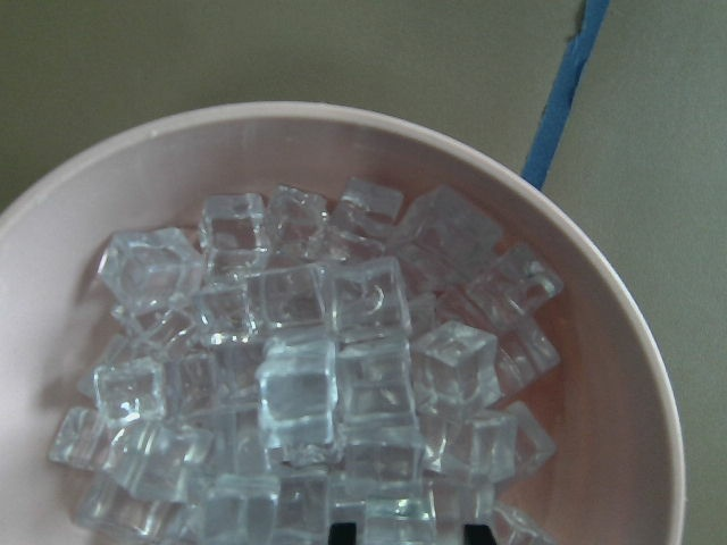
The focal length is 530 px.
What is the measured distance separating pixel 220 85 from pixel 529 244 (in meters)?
0.146

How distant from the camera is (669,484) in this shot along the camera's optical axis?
0.430 feet

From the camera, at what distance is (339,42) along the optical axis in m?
0.216

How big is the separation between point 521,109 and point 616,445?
13.5cm

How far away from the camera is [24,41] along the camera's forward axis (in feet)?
0.720

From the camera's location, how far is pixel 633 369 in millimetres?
134

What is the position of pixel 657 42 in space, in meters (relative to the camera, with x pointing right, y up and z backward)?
(0.119, 0.093, -0.213)

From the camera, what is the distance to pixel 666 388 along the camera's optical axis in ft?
0.416

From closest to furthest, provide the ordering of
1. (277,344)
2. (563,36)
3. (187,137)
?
(187,137) < (277,344) < (563,36)

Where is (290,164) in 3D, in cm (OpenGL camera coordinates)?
(-2.3, 3.3, -16.1)

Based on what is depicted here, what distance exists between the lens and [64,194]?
130mm

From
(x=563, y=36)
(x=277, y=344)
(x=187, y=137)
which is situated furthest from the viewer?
(x=563, y=36)

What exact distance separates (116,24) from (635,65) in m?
0.215

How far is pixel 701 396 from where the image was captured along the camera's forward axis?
22.8cm

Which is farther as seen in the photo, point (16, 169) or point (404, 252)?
point (16, 169)

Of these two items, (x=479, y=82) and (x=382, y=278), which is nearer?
(x=382, y=278)

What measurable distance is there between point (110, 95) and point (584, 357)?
209 mm

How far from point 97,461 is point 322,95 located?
0.162 metres

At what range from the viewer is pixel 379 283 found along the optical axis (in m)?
0.166

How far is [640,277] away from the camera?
22.3cm

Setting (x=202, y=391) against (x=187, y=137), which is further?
(x=202, y=391)

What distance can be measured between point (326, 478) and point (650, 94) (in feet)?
0.641

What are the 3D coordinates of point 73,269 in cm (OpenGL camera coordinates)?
(-9.1, 0.0, -16.3)
